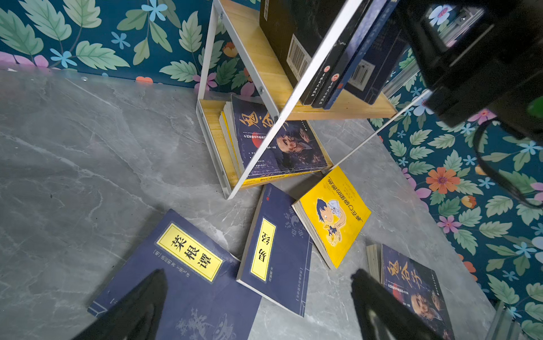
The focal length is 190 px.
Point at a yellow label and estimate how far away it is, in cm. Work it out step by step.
Location: (181, 246)
Edge pixels: (164, 232), (217, 272)
Span in pixels = √((217 - 164)² + (272 - 232)²) = 66 px
Physical span ≈ 9.2 cm
Depth = focal length · physical span / span in pixels = 190 · 9.2 / 66 = 26.5 cm
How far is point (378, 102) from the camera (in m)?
0.331
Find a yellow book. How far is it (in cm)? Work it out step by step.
Location: (332, 211)
Edge pixels: (313, 187), (352, 243)
Span in pixels = √((352 - 313)² + (243 - 187)²) = 68 px
Physical span ≈ 14.5 cm
Depth = focal length · physical span / span in pixels = 190 · 14.5 / 68 = 40.5 cm
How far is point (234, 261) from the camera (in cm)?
29.1
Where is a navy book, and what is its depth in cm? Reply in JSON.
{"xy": [276, 261], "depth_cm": 31.8}
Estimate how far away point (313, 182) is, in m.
0.476
